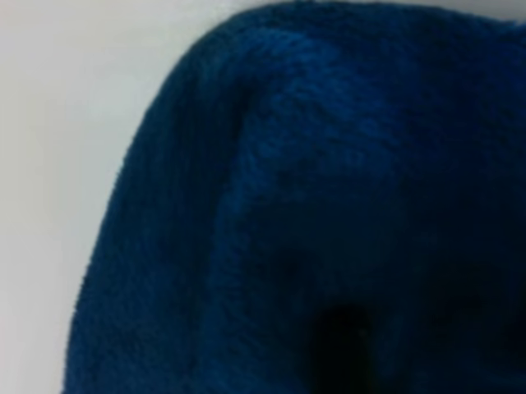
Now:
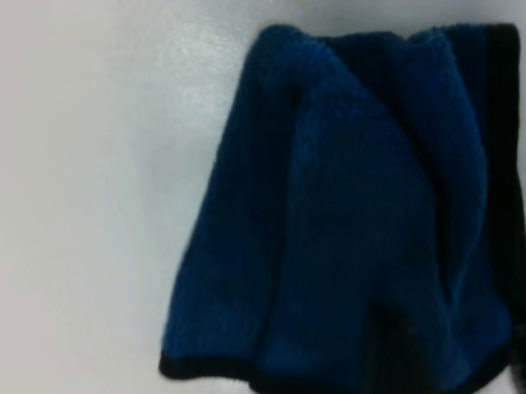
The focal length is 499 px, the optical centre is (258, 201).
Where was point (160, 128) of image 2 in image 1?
out of view
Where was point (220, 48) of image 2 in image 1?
out of view
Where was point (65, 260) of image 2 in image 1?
[46, 65]
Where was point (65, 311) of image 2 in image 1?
[32, 147]
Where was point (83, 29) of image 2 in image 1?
out of view
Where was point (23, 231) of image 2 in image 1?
out of view
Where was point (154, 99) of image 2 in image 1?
out of view
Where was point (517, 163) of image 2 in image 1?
out of view
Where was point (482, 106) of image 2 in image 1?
out of view
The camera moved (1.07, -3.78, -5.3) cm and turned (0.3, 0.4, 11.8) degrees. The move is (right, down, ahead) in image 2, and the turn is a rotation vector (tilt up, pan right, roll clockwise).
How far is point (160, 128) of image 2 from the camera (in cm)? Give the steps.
Same point in image 1: out of view, so can't triangulate
Depth ≈ 14.8 cm
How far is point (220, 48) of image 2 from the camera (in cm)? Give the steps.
Same point in image 1: out of view, so can't triangulate
Depth ≈ 14.1 cm
